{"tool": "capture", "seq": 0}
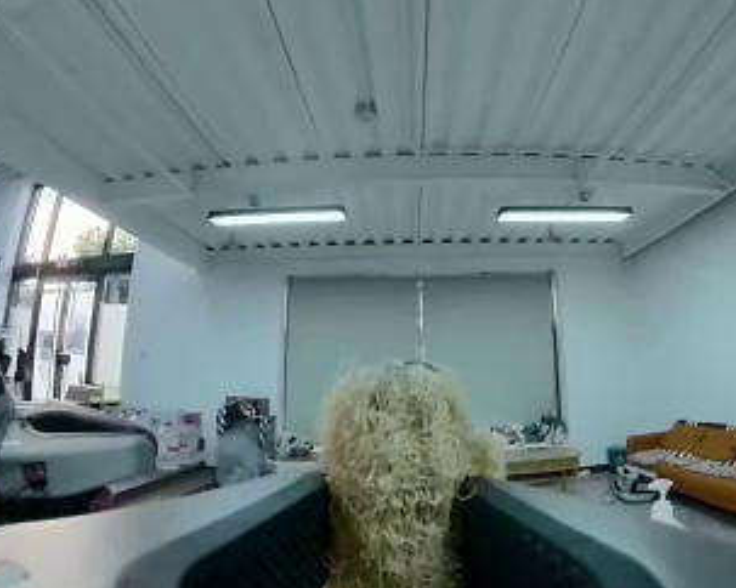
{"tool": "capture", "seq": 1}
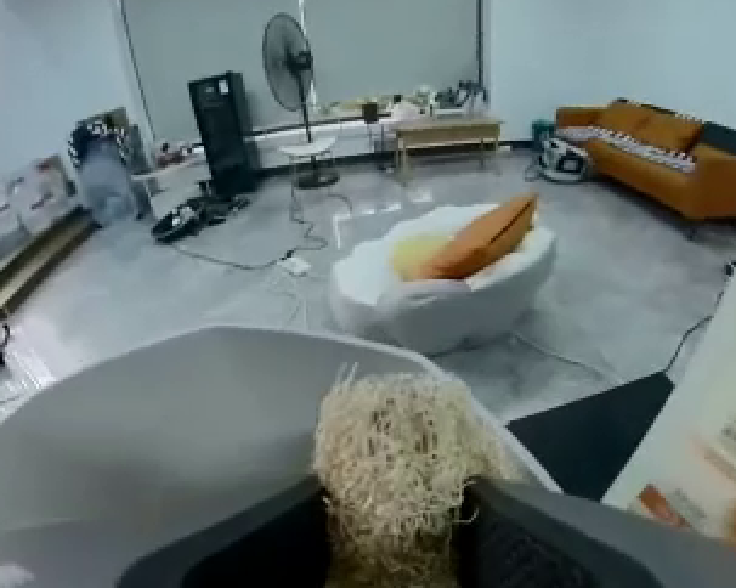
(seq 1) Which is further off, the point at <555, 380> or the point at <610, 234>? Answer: The point at <610, 234> lies farther out.
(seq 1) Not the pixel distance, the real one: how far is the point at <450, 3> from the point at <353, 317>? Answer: About 3.42 metres.
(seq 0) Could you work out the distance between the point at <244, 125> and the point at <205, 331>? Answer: They're about 3.11 metres apart.
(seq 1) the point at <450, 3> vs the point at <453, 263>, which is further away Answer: Probably the point at <450, 3>.
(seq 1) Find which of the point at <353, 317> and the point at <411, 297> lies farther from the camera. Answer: My answer is the point at <353, 317>.
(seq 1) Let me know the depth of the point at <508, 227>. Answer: The point at <508, 227> sits about 1.10 metres away.
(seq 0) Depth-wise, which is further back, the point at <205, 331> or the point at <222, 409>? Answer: That would be the point at <205, 331>.
